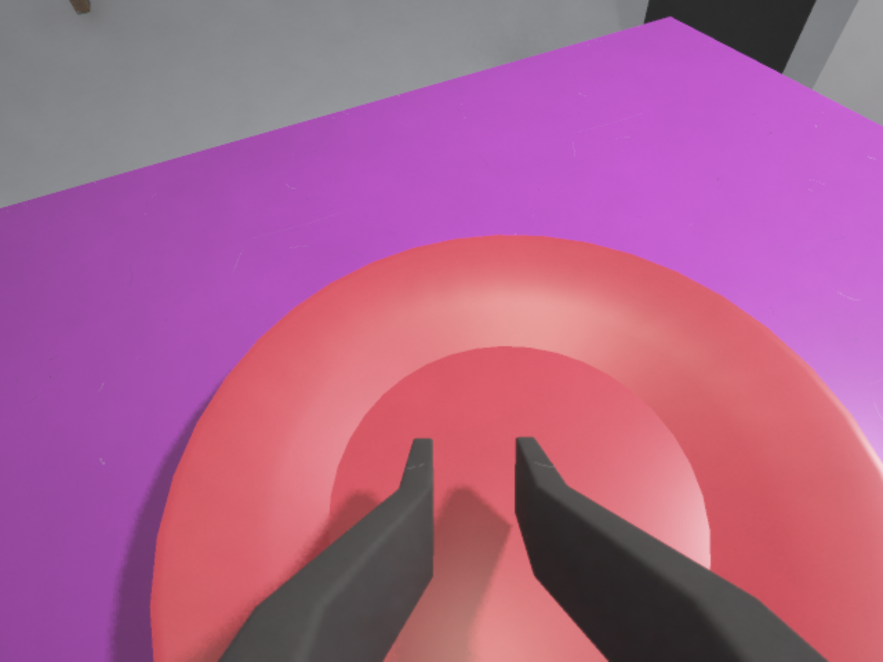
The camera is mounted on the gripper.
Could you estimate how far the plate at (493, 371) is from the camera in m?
Approx. 0.188 metres.
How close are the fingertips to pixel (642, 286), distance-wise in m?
Approx. 0.099 metres.
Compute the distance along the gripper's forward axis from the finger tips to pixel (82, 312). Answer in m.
Approx. 0.088 metres.
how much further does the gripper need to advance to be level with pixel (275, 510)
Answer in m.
Approx. 0.007 metres.
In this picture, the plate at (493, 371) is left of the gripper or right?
Right.
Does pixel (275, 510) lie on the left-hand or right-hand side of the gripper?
Left.
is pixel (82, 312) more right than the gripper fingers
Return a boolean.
False
